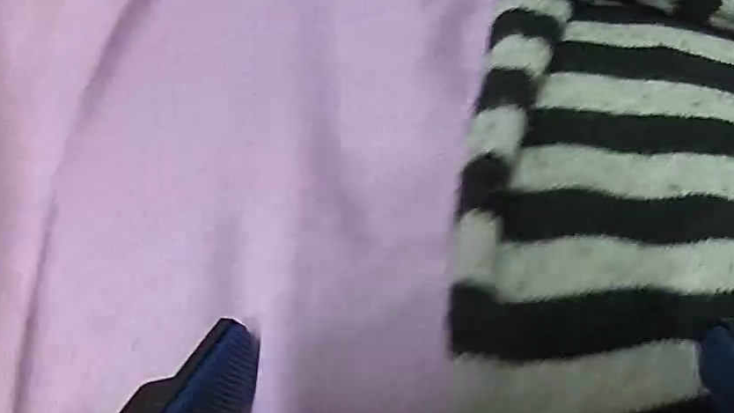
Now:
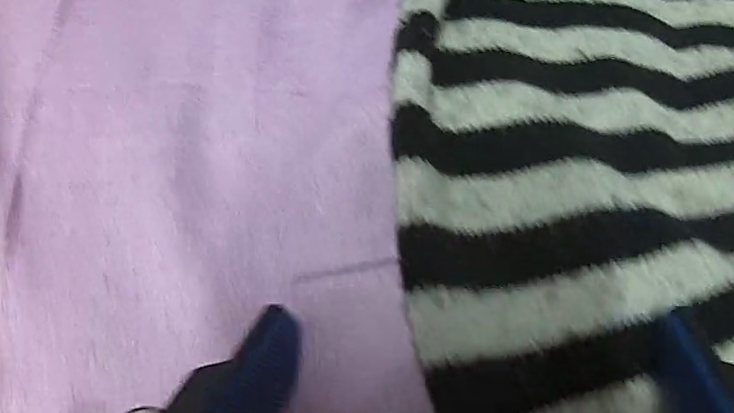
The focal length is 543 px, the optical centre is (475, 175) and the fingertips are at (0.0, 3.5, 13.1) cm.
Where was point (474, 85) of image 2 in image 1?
[549, 238]
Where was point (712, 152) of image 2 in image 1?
out of view
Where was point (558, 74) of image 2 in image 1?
[644, 216]
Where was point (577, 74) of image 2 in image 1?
[666, 214]
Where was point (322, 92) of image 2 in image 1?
[375, 236]
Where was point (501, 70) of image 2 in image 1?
[580, 214]
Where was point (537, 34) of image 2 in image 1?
[625, 164]
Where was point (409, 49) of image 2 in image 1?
[477, 203]
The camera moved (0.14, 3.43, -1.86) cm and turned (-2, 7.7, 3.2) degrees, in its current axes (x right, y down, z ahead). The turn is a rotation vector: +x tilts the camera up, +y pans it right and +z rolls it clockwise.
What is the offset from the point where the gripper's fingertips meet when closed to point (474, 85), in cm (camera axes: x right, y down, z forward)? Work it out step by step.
Match in image 1: (549, 238)
Lens distortion: small
Corrected for the turn = (549, 238) rotated by (2, -7.7, -3.2) degrees = (478, 216)
Shift in y = 216 - 85 = 131 px
Pixels from centre = 216 - 175 = 41 px
Depth = (focal length * move down - pixels from centre * move ahead) / shift = (543 * 3.43 - 41 * (-1.86)) / 131 = (1862.49 - (-76.26)) / 131 = 1938.75 / 131 = 14.8 cm
Right of the camera = (x - centre x) * depth / focal length = (474 - 475) * 14.8 / 543 = 0.0 cm
Down from the camera = (y - centre y) * depth / focal length = (85 - 175) * 14.8 / 543 = -2.5 cm
Offset = (right, down, depth) - fingertips = (0.0, -2.5, 14.8) - (0.0, 3.5, 13.1) = (0.0, -6.0, 1.7) cm
Between the fingers? no
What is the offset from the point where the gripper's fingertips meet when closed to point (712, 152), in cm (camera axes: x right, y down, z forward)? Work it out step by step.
Match in image 1: out of view, so can't triangulate
Depth by eye: about 15.3 cm
Right of the camera: about 7.2 cm
Down from the camera: about -0.7 cm
Offset = (right, down, depth) - fingertips = (7.2, -0.7, 15.3) - (0.0, 3.5, 13.1) = (7.2, -4.2, 2.2) cm
Between the fingers? no
